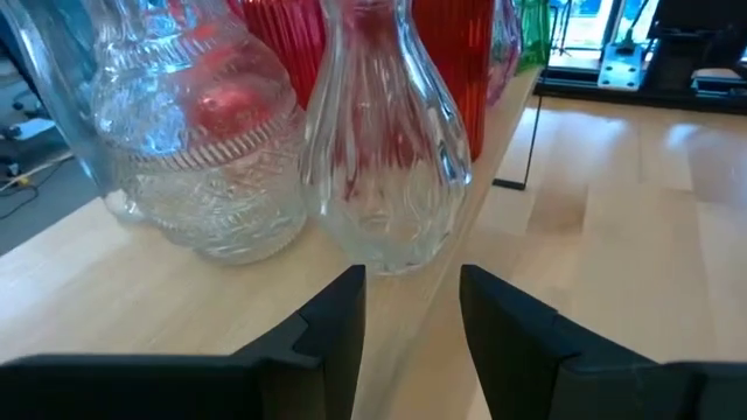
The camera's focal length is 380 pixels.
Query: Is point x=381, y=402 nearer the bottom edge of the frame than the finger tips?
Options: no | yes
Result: yes
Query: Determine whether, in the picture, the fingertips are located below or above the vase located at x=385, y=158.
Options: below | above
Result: below
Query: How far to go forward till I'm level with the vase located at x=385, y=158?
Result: 0.8 inches
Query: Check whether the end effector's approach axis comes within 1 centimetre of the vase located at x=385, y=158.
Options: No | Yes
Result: No
